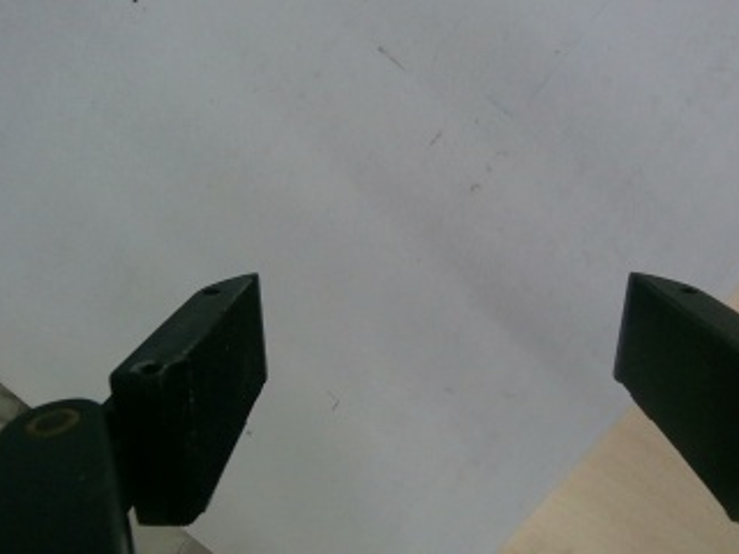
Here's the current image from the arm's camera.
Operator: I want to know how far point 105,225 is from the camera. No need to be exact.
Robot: 238 millimeters.
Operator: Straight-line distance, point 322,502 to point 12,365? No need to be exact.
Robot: 164 millimeters.
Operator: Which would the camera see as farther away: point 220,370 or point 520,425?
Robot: Point 520,425.
